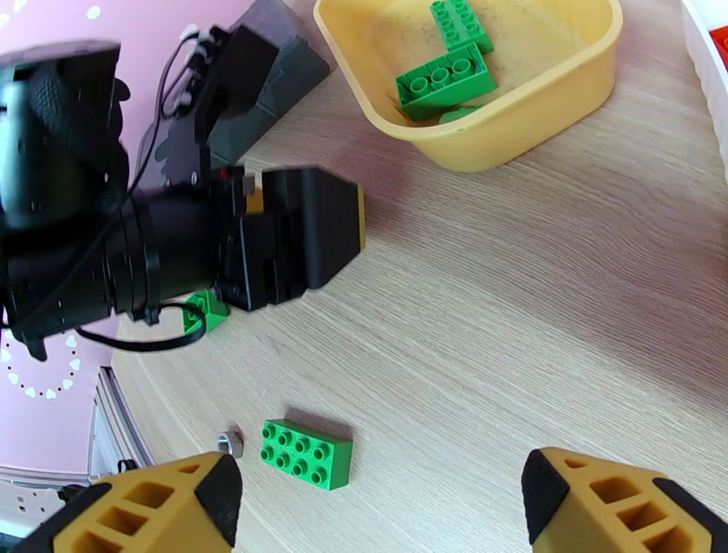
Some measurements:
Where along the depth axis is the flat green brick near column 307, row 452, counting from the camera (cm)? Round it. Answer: 22
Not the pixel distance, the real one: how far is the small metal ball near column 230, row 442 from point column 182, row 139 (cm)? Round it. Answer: 23
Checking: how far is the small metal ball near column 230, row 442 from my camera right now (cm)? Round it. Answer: 27
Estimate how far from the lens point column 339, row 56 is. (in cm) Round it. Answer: 21
